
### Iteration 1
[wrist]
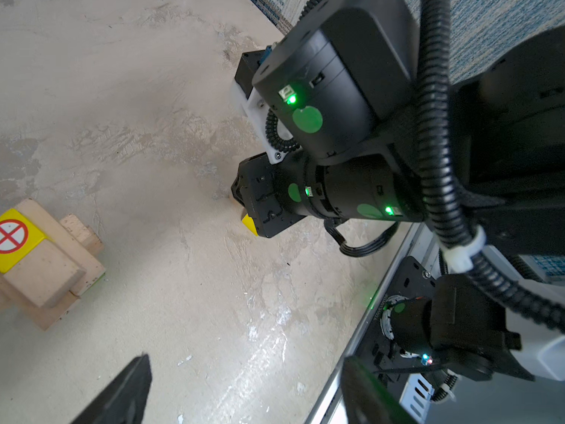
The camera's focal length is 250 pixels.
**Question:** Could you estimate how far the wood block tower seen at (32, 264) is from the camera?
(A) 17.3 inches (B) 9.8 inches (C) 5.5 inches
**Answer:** C

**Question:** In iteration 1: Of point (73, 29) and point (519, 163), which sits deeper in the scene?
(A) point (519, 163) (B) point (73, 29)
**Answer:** B


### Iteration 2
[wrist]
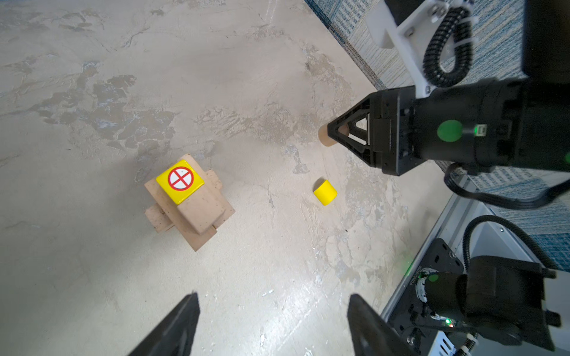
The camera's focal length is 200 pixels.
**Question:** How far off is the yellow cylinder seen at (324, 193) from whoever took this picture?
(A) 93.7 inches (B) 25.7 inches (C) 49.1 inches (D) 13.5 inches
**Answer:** D

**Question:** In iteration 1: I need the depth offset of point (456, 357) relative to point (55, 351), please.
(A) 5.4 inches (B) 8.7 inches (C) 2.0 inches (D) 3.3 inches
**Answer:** C

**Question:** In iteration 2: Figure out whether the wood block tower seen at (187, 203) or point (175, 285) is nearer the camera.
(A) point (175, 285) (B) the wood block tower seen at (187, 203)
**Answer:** B

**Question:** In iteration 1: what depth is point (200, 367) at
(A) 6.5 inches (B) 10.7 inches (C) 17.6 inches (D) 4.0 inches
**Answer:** B

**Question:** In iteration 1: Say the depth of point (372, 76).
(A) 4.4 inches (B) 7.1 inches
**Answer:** A

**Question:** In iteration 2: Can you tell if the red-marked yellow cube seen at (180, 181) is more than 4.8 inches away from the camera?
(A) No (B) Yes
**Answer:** B

